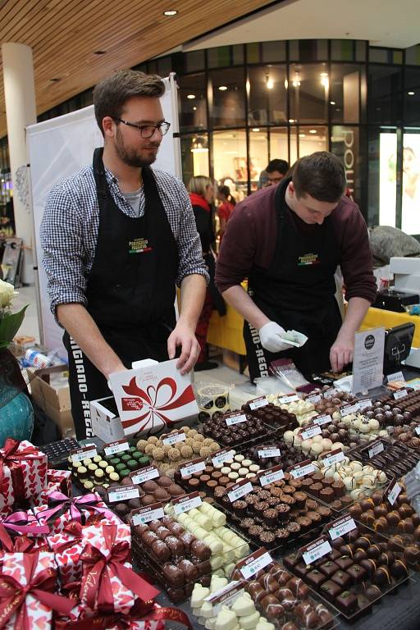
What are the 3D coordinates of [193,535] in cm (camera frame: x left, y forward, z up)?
(4, 130, -49)

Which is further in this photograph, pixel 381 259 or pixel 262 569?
pixel 381 259

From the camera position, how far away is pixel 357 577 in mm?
1186

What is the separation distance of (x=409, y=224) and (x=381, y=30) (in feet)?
13.8

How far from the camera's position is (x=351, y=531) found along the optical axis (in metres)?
1.32

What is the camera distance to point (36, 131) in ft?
16.6

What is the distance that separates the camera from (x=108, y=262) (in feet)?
6.70

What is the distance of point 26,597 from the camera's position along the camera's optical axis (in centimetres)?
90

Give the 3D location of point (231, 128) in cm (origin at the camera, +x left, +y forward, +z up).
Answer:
(-41, 1116, 356)

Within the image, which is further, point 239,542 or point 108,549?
point 239,542

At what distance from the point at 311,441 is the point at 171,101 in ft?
7.55

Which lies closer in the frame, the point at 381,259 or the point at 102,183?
the point at 102,183

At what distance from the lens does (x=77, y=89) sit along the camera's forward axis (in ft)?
44.1

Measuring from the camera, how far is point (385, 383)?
2.34 meters

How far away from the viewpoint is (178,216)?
7.27 feet

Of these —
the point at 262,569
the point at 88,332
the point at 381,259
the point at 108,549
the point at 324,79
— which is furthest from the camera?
the point at 324,79

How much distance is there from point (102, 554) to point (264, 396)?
1.24 metres

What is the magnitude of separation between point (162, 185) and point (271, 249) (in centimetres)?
63

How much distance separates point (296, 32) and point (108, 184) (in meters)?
8.96

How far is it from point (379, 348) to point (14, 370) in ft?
4.31

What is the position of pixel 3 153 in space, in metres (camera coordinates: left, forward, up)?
(7.94, 22.50, 6.20)

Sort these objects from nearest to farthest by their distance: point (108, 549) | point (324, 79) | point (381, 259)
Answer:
point (108, 549) < point (381, 259) < point (324, 79)

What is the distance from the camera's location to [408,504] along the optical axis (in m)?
1.42
